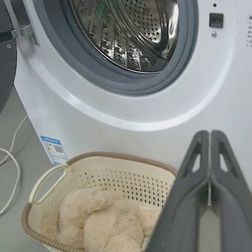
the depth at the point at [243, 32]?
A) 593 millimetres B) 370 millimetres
B

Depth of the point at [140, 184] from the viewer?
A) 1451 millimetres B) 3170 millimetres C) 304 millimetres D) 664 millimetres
D

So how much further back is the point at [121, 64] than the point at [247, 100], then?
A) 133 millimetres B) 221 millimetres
B

